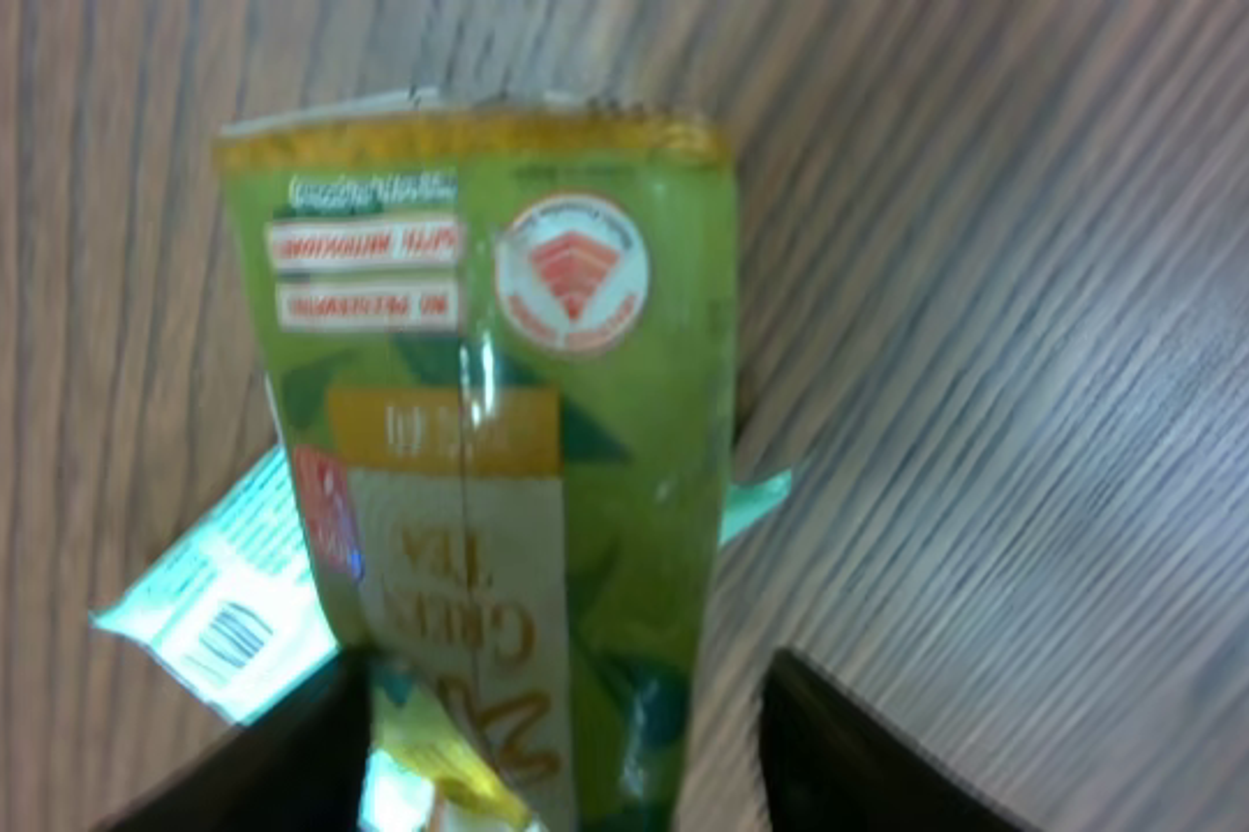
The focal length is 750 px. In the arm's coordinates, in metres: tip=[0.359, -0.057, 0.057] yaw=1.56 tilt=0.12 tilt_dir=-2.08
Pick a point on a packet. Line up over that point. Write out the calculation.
Packet: pixel (489, 243)
Spot straight below the gripper: (560, 687)
Offset right in the image ≈ -0.006 m
Offset up in the image ≈ 0.057 m
Image right, in the arm's axes = (cos(yaw), sin(yaw)) = (cos(1.56), sin(1.56)) = (0.011, 1.000)
Image up, in the arm's axes = (-sin(yaw), cos(yaw)) = (-1.000, 0.011)
Move = offset right × image right + offset up × image up = -0.006 × (0.011, 1.000) + 0.057 × (-1.000, 0.011) = (-0.057, -0.005) m
New position = tip + move = (0.359, -0.057) + (-0.057, -0.005) = (0.302, -0.062) m
Distance to move = √((-0.057)² + (-0.005)²) = 0.057 m
Lined up before the move (within 0.02 m)? 0.057 ≥ 0.02, so no
